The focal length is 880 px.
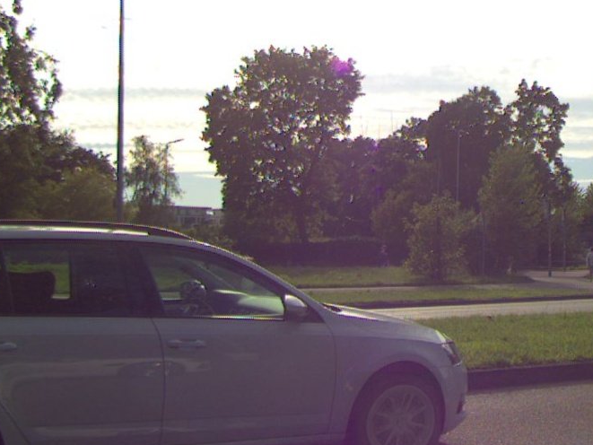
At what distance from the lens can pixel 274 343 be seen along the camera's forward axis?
5.19 metres

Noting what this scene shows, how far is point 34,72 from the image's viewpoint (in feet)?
72.7

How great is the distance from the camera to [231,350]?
16.6ft

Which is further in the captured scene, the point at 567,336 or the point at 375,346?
the point at 567,336

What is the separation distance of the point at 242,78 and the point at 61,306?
251 ft

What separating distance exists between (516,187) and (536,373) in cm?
3564

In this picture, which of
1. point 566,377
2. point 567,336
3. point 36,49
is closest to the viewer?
point 566,377

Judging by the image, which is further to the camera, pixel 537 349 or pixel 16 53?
pixel 16 53

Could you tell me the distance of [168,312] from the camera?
5006 mm

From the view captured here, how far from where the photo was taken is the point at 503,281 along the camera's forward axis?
1213 inches

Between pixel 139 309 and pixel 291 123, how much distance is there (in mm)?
73733

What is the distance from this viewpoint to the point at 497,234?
39561mm

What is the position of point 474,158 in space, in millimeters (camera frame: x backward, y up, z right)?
(-78762, 5601, 16179)

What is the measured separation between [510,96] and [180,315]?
7302cm

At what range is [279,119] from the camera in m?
78.3

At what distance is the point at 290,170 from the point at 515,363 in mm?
69897

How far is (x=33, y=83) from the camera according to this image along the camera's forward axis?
877 inches

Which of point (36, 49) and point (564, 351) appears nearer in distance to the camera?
point (564, 351)

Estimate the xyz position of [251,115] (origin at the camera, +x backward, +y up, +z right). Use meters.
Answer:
(-79.44, 9.14, -3.78)

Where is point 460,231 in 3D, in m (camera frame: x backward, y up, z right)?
(-39.83, -0.36, 7.55)

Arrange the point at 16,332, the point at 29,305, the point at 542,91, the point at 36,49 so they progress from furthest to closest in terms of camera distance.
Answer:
the point at 542,91
the point at 36,49
the point at 29,305
the point at 16,332

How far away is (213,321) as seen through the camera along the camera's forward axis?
5082 millimetres

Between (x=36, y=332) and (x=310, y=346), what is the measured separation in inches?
61.8
